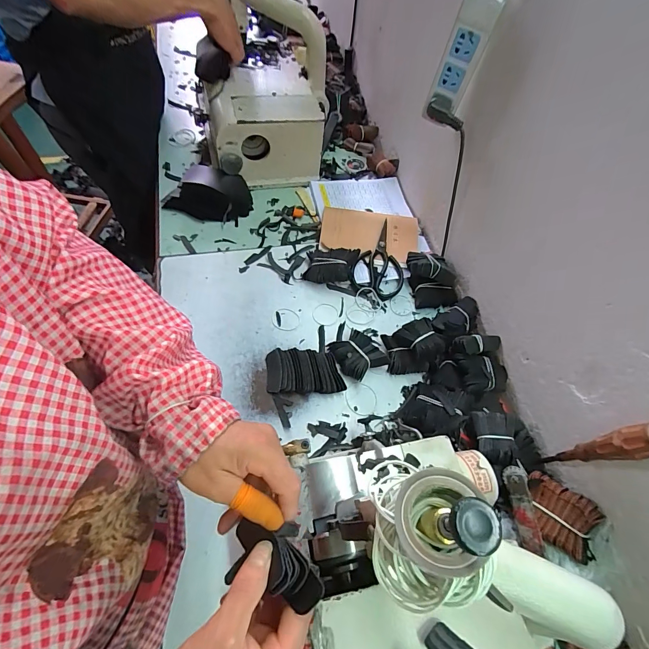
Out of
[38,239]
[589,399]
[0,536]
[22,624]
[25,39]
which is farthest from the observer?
[25,39]

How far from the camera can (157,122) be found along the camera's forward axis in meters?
0.832

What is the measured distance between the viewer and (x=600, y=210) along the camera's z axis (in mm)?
396

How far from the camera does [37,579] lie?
0.710 feet

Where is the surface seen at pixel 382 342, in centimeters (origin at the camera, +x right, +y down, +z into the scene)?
(10.5, 3.3, 62.2)

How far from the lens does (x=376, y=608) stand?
314mm

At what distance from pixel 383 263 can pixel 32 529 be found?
0.614 meters

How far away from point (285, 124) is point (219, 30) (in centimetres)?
18.0

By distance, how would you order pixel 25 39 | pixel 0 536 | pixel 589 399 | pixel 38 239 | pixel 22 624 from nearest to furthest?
pixel 0 536 → pixel 22 624 → pixel 38 239 → pixel 589 399 → pixel 25 39

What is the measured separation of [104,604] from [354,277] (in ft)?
1.850

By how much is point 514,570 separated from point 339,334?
0.421m

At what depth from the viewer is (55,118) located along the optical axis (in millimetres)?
712

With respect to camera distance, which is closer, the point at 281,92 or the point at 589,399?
the point at 589,399

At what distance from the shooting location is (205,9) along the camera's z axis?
1.902 ft

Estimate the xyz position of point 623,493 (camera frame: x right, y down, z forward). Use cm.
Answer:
(35.0, 19.8, 39.6)

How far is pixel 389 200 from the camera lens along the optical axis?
815 mm

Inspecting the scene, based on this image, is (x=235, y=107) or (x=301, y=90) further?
(x=301, y=90)

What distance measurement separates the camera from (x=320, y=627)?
0.304 metres

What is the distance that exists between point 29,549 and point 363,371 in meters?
0.438

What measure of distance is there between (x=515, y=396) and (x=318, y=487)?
37.1 centimetres

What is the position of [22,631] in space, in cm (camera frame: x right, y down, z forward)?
(-17.2, 17.5, 19.6)

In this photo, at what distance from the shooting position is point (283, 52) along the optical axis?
0.789 metres
